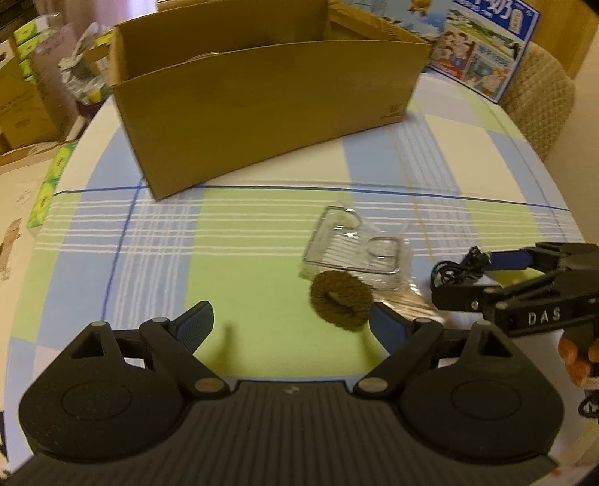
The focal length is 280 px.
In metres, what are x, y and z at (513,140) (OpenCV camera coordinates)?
(0.430, -0.198, 0.395)

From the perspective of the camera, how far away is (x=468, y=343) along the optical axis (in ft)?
0.237

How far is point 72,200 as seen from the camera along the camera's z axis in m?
0.235

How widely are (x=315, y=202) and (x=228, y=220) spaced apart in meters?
0.081

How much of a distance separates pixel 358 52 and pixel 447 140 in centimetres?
21.4

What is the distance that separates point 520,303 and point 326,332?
0.453ft

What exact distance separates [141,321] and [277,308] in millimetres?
107

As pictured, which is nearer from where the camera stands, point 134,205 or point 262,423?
point 262,423

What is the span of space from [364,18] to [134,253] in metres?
0.411

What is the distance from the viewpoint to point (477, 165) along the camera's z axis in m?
0.326

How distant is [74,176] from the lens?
0.824ft

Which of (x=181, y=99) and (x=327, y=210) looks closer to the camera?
(x=181, y=99)

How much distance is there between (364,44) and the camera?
0.669ft

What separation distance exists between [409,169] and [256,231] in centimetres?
19.0

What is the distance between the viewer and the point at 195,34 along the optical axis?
0.286 meters

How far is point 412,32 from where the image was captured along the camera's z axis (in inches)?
15.23

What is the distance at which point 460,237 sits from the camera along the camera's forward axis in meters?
0.252

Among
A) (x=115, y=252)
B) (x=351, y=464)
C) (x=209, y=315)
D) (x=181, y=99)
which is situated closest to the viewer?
(x=351, y=464)

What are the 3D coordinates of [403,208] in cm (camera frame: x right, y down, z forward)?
(10.8, -3.2, 26.1)

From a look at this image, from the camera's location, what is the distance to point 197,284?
208 millimetres

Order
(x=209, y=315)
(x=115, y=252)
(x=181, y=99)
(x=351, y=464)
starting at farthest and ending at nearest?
(x=115, y=252) > (x=181, y=99) > (x=209, y=315) > (x=351, y=464)

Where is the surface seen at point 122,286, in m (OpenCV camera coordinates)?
(-0.140, 0.038, 0.198)

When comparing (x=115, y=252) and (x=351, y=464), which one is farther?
(x=115, y=252)
